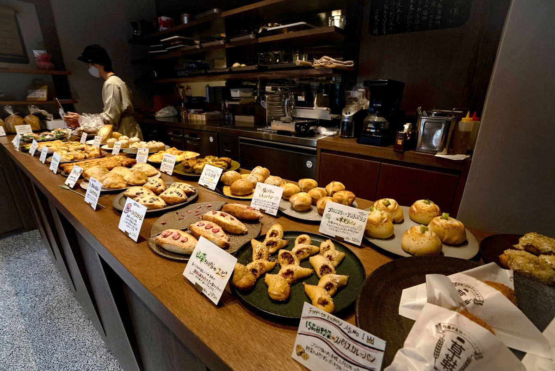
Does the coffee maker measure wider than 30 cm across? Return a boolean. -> false
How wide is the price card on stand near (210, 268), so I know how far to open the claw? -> 9.7 cm
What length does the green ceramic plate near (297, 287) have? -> 24.0 cm
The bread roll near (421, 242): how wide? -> 8.7 cm
